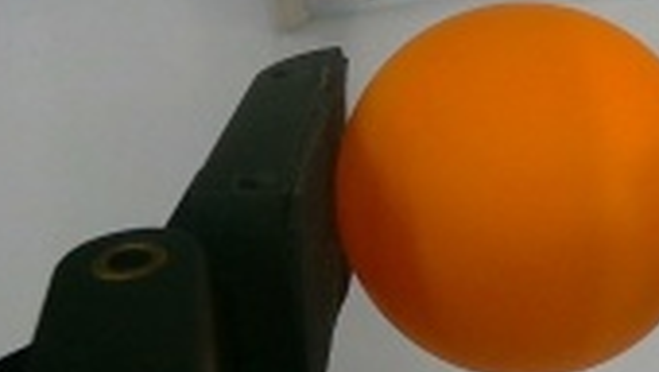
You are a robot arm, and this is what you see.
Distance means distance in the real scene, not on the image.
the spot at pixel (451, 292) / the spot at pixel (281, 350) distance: 1.9 cm.
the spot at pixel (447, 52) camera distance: 9.5 cm.
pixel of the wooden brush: Not in the image.
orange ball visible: Yep.
